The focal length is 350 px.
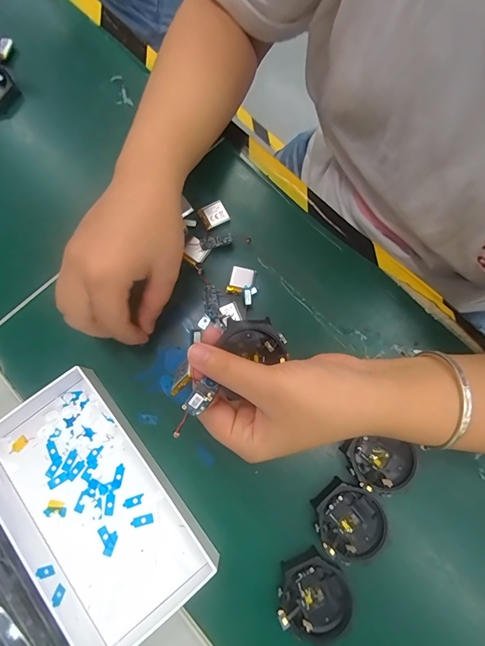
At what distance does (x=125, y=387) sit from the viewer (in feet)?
0.928

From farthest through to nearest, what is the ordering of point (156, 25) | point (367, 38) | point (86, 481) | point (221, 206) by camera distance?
point (156, 25) > point (221, 206) > point (86, 481) > point (367, 38)

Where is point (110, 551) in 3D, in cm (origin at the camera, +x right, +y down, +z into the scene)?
(-9.6, 16.6, 25.4)

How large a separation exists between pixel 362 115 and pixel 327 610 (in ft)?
1.185

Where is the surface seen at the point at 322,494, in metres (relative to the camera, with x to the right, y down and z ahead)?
(0.059, 0.126, 0.257)

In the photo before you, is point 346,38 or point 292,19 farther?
point 292,19

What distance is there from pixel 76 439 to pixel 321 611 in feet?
0.714

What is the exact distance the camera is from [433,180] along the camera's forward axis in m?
0.258

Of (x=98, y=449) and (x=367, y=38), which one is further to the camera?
(x=98, y=449)

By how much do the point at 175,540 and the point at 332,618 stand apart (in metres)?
0.121

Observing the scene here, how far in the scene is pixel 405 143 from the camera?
0.253 metres

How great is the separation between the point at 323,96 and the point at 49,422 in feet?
1.157

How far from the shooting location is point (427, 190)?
266 mm

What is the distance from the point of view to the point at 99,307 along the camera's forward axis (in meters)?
0.231

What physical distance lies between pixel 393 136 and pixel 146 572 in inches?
14.32

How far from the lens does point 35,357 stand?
29.2cm

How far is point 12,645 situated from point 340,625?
0.676 feet

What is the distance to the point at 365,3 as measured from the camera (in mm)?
213

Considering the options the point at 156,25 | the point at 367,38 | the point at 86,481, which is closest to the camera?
the point at 367,38

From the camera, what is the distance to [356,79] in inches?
9.84

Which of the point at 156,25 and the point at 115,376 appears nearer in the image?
the point at 115,376

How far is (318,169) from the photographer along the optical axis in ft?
1.346

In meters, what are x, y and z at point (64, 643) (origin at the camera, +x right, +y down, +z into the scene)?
(-0.120, 0.217, 0.236)
